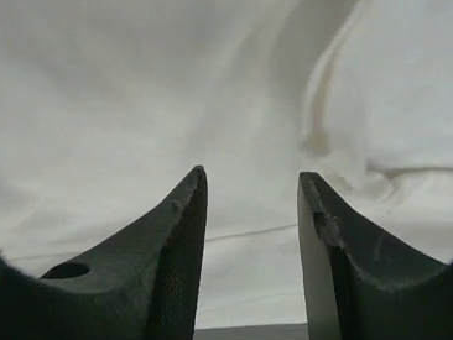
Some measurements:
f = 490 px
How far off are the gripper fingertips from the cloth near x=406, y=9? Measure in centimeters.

About 10.3 centimetres.

